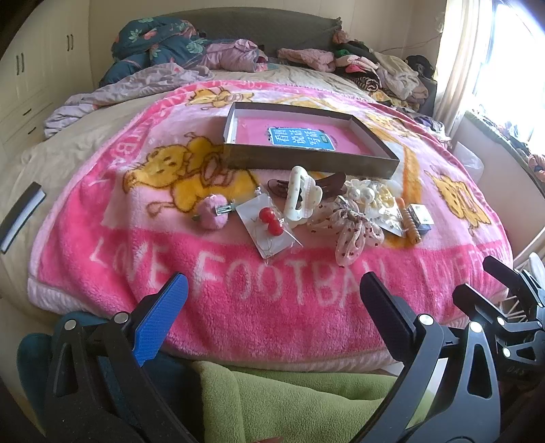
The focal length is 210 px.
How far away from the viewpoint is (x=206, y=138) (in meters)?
0.357

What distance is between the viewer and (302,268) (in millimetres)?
216

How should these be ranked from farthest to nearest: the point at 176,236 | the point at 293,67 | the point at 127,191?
the point at 293,67 > the point at 127,191 > the point at 176,236

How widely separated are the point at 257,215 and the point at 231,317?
0.372 ft

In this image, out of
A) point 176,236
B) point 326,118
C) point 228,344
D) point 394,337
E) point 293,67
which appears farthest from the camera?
point 293,67

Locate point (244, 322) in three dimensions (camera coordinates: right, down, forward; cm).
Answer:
(-2.6, 9.8, 18.0)

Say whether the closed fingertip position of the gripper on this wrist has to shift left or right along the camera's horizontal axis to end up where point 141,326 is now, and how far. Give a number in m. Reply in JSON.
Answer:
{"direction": "left", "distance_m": 0.049}

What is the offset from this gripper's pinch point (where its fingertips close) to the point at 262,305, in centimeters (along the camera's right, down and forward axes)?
(-0.9, 4.9, 5.9)

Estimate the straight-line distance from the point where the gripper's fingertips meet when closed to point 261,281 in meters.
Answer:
0.078

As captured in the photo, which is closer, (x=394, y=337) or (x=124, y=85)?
(x=394, y=337)

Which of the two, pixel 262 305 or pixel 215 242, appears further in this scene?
pixel 215 242

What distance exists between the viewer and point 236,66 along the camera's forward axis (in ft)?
3.422

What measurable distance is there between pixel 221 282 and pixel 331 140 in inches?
13.77

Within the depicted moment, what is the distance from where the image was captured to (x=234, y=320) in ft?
0.586

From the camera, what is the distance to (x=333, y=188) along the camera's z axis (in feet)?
0.878

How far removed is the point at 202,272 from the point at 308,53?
1883 millimetres

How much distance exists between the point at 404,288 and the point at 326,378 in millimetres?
141

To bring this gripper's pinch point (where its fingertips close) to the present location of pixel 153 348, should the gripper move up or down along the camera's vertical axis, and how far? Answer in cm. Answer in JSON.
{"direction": "down", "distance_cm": 1.9}

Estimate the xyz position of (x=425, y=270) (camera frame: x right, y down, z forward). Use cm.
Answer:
(20.9, 7.2, 22.3)

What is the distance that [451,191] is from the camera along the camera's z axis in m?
0.367

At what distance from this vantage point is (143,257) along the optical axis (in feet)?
0.627

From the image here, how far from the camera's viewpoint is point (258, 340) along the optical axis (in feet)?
0.578

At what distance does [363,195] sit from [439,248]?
0.160 metres

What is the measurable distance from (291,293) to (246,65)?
4.316 feet

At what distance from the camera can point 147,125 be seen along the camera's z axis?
393 millimetres

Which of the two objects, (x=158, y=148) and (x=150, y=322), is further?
(x=158, y=148)

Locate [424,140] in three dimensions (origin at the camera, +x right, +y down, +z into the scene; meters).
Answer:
(0.534, -0.269, 0.556)
